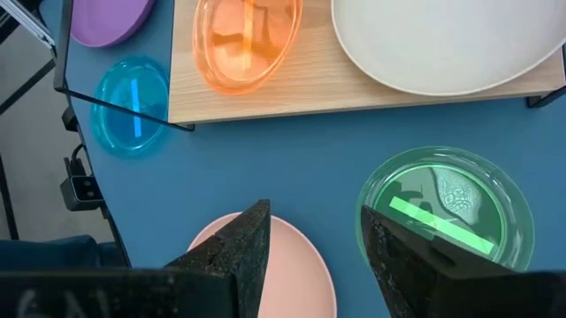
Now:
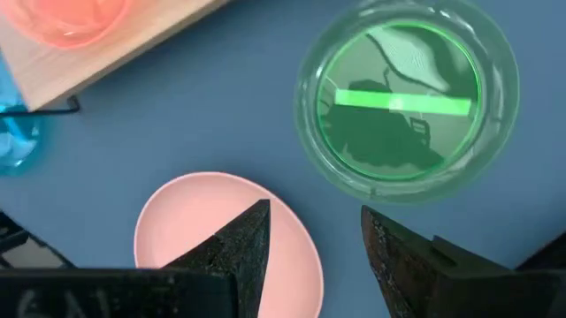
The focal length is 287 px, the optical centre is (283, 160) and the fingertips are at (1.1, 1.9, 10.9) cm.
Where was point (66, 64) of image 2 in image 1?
[212, 104]
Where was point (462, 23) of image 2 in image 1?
[503, 192]
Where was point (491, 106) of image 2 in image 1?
[507, 256]
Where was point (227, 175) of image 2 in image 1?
[280, 220]
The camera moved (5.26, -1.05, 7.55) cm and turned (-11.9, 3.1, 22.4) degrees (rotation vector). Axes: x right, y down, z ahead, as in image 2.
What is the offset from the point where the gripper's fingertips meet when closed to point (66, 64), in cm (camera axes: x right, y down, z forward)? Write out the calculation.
In image 1: (212, 104)
Lens distortion: small
Corrected for the turn = (212, 104) rotated by (11.9, -3.1, -22.4) degrees = (162, 76)
Parallax in x = 162 - 66 = 96 px
Pixels from centre = 162 - 283 = -121 px
Depth = (focal length * move right - pixels from centre * move ahead) / parallax = (287 * 5.26 - (-121) * 7.55) / 96 = (1509.62 - (-913.55)) / 96 = 2423.17 / 96 = 25.2 cm
Right of the camera ≈ -19.3 cm
Down from the camera ≈ -8.5 cm
From the fingertips = (right, down, depth) - fingertips = (-19.3, -8.5, 25.2) - (1.1, 1.9, 10.9) = (-20.4, -10.4, 14.3) cm
Would closing now pinch that exact spot? no
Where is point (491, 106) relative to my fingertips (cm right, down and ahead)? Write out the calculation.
In image 1: (507, 256)
Lens distortion: small
Corrected for the turn = (507, 256) rotated by (11.9, -3.1, -22.4) degrees = (487, 109)
Parallax in x = 487 - 491 = -4 px, too small to triangulate
Depth by eye ≈ 20.9 cm
Right of the camera ≈ 15.3 cm
Down from the camera ≈ -4.0 cm
From the fingertips = (right, down, depth) - fingertips = (15.3, -4.0, 20.9) - (1.1, 1.9, 10.9) = (14.2, -5.9, 10.0) cm
Would closing now pinch that exact spot? no
